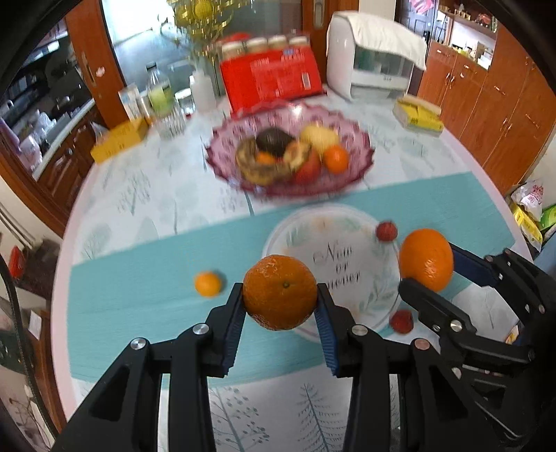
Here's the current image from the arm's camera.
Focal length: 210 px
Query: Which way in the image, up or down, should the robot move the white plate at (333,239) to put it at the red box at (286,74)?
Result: Up
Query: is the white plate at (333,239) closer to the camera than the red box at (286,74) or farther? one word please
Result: Closer
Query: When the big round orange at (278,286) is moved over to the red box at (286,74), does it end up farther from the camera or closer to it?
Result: Farther
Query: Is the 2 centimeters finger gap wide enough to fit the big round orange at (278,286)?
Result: No
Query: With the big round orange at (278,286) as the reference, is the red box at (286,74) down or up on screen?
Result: Up
